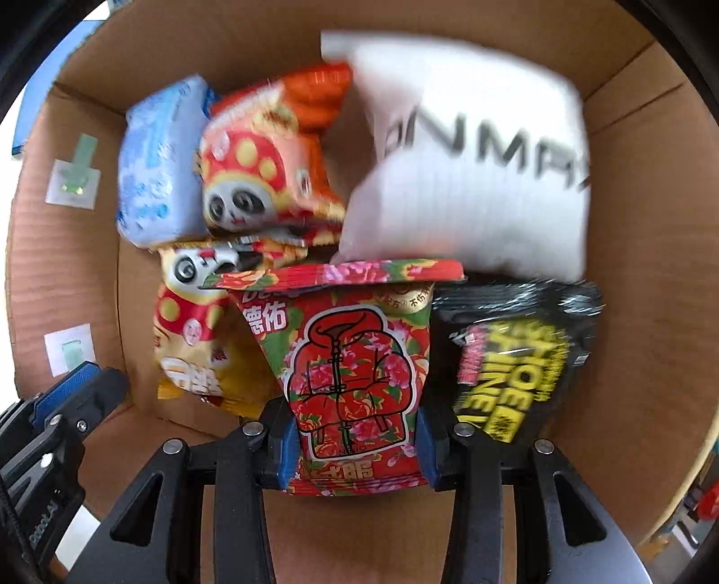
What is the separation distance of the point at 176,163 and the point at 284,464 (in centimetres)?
13.7

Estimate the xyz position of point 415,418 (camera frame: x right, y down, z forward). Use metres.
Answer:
(0.021, 0.041, 0.093)

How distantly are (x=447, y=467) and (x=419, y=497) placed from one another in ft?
0.309

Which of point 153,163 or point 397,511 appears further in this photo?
point 397,511

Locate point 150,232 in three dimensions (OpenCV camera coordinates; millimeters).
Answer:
(-102, -36, 104)

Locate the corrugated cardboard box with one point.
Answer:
[629, 315]

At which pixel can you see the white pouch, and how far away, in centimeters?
(472, 166), 6.2 centimeters

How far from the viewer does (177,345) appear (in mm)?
100

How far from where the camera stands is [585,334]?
0.271 feet

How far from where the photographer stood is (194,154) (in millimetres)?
105

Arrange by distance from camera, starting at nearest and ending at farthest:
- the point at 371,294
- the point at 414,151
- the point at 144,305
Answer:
the point at 414,151 → the point at 371,294 → the point at 144,305

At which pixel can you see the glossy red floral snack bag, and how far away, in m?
[355, 369], 0.089 m

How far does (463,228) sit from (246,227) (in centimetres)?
7.9

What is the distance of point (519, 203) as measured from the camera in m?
0.065

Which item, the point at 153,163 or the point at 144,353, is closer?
the point at 153,163

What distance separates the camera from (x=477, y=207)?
2.66 inches

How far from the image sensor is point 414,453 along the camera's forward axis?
0.307 ft

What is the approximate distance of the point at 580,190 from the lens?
60 mm

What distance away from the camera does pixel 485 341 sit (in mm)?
89

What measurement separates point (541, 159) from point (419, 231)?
4.5 centimetres
